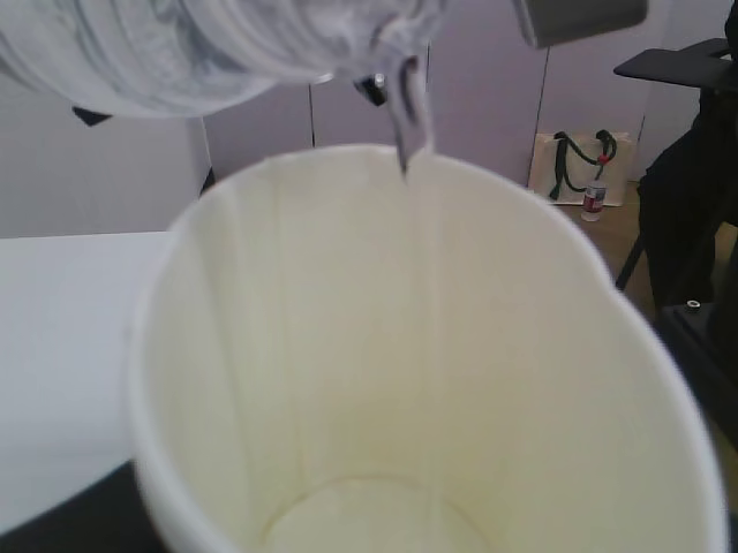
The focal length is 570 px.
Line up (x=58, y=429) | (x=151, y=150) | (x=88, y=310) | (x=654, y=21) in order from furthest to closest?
(x=654, y=21)
(x=151, y=150)
(x=88, y=310)
(x=58, y=429)

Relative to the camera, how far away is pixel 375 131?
2.01 meters

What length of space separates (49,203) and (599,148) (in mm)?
1732

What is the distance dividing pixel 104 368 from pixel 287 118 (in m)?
1.73

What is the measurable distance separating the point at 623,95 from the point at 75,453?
2103 mm

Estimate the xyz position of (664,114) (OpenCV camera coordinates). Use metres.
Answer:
(1.055, -0.512, 2.044)

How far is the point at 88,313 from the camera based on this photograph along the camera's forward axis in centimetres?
38.7

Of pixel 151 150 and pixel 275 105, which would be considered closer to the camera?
pixel 151 150

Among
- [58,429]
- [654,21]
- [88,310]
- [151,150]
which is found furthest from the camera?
[654,21]

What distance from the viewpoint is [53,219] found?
963 millimetres

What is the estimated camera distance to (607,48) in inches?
75.18

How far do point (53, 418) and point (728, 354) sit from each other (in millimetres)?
367

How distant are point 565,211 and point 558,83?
439mm

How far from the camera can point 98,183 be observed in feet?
3.73

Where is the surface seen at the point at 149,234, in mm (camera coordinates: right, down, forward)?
(-184, -20, 477)

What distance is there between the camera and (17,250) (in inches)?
18.05

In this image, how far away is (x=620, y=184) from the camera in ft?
6.67

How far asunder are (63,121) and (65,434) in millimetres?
869

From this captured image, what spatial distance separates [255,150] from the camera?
202.1 centimetres

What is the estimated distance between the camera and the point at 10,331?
14.65 inches

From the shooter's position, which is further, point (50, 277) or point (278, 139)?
point (278, 139)

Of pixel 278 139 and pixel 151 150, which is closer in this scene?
pixel 151 150

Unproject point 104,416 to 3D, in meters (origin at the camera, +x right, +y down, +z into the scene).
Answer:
(-0.143, 0.086, 0.310)
